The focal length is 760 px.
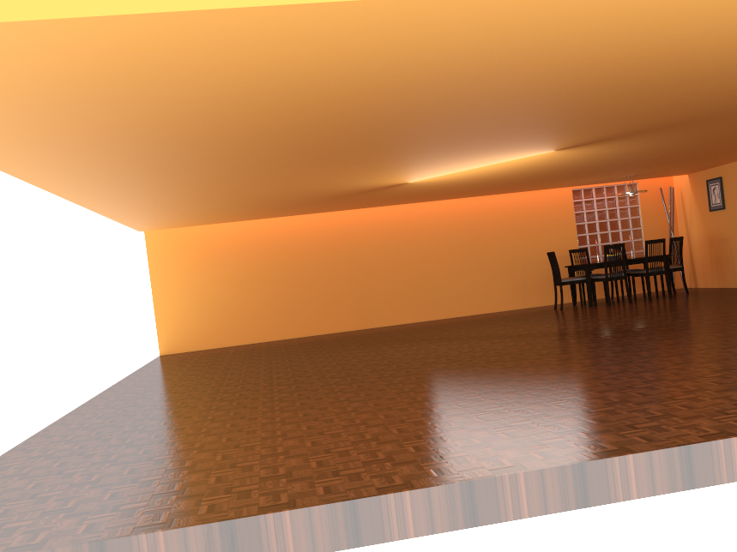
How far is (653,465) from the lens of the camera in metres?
2.77

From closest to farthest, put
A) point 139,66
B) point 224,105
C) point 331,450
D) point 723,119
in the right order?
point 139,66, point 331,450, point 224,105, point 723,119

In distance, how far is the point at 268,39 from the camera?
295cm

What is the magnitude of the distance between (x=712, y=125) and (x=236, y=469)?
17.4ft

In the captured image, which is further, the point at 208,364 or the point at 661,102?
the point at 208,364

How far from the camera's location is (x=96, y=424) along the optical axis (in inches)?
199

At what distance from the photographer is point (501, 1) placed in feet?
9.25

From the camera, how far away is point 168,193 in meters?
6.90

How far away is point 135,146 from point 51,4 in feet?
7.21

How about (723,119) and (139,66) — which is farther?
(723,119)

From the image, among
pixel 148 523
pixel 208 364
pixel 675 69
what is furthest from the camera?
pixel 208 364

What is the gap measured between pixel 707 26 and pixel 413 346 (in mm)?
4746

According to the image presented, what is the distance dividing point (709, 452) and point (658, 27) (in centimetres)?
186

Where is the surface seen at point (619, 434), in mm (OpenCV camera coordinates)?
(1026, 648, 3078)

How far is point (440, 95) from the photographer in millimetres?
4244

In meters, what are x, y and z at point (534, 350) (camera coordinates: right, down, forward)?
(1.37, 0.61, 6.20)

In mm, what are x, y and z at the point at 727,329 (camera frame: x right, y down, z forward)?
(2880, 429, 6016)

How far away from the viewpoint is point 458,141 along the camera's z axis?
19.3 ft

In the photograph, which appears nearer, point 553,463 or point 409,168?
point 553,463

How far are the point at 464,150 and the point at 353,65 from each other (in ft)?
10.0

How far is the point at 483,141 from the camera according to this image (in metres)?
6.03

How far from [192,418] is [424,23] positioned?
9.67 feet

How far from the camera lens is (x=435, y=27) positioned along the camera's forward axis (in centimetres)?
304
